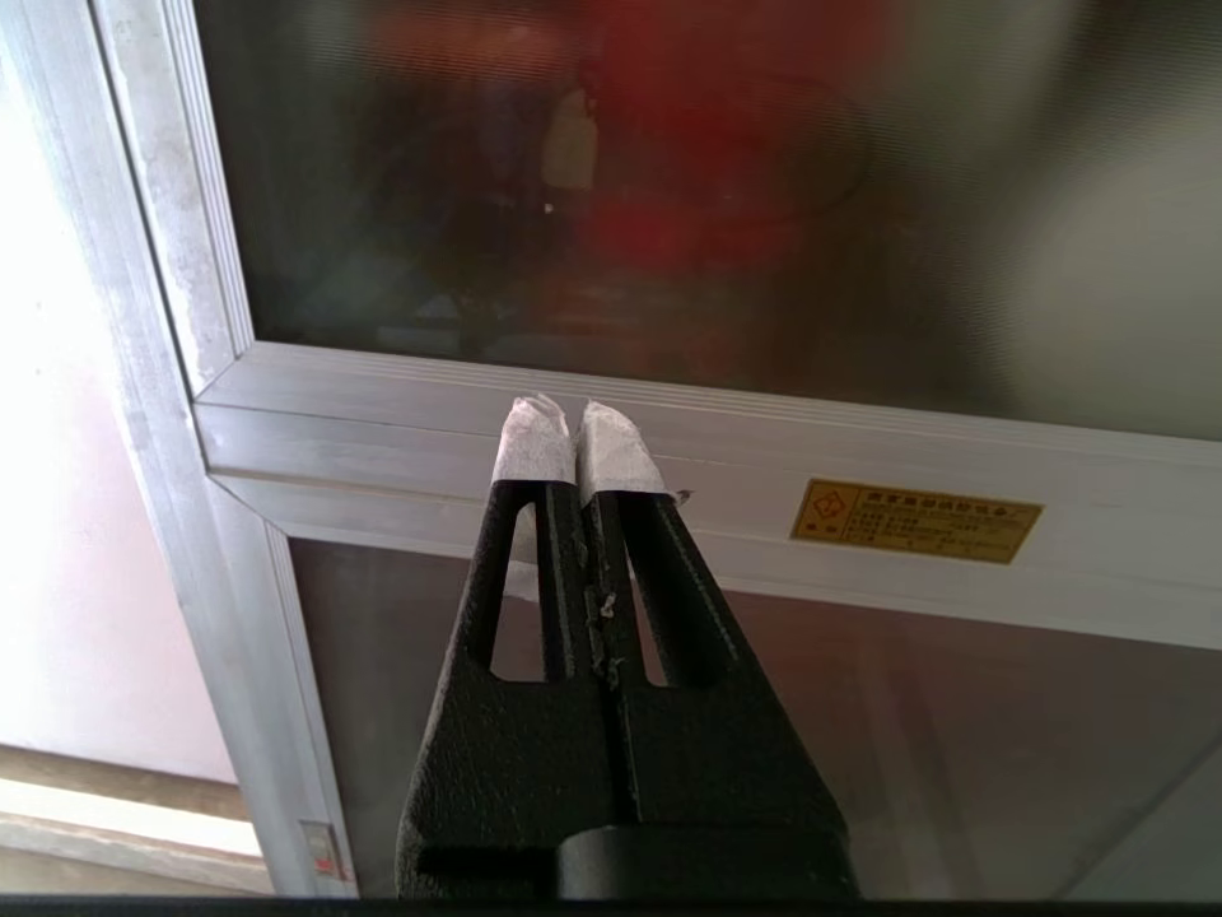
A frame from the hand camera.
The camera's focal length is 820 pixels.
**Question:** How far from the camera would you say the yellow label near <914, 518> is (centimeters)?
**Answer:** 32.2 cm

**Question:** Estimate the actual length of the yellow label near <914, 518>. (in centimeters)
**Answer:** 9.0 cm

